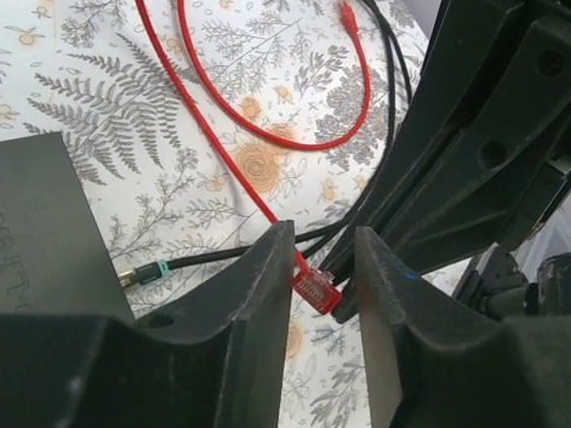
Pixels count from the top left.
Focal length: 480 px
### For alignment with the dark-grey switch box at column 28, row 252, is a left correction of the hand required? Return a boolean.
True

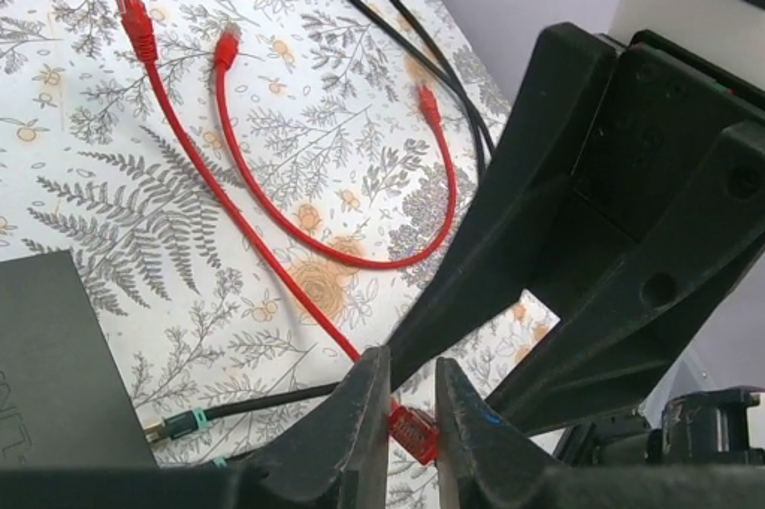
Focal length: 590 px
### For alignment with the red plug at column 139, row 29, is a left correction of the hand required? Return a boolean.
True

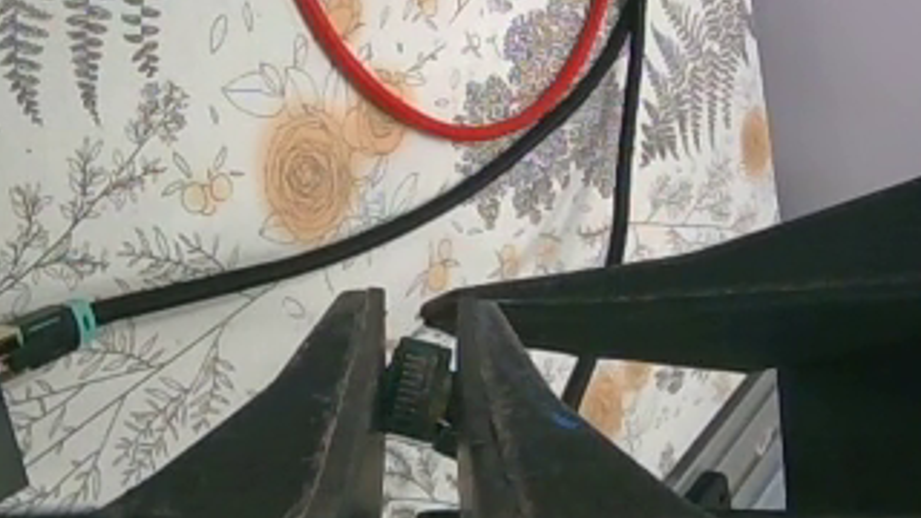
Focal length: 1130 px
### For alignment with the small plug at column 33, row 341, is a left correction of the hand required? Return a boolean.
True

